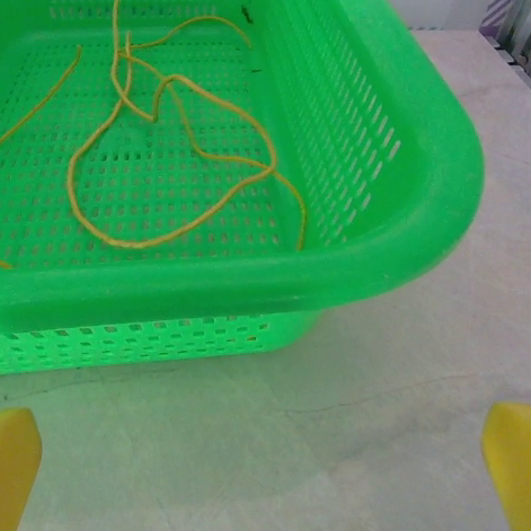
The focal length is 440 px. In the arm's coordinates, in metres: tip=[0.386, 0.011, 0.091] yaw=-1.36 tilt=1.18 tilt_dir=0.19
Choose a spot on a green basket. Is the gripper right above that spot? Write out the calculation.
Green basket: at (236, 285)
Spot straight below the gripper: (249, 515)
Gap right in the image ~ -0.006 m
Gap up in the image ~ 0.025 m
Image right, in the arm's axes = (cos(yaw), sin(yaw)) = (cos(-1.36), sin(-1.36)) = (0.209, -0.978)
Image up, in the arm's axes = (-sin(yaw), cos(yaw)) = (0.978, 0.209)
Move = gap right * image right + gap up * image up = -0.006 * (0.209, -0.978) + 0.025 * (0.978, 0.209) = (0.023, 0.011) m
Goal = tip + move = (0.386, 0.011) + (0.023, 0.011) = (0.409, 0.022) m
Length of the move = sqrt(0.023**2 + 0.011**2) = 0.025 m
Lined up (within 0.02 m)? 0.025 >= 0.02, so no
